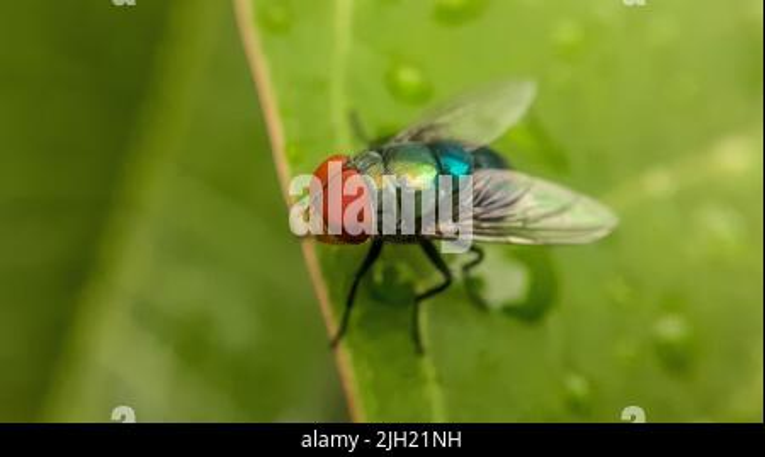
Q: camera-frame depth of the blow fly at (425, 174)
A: ~6.8 cm.
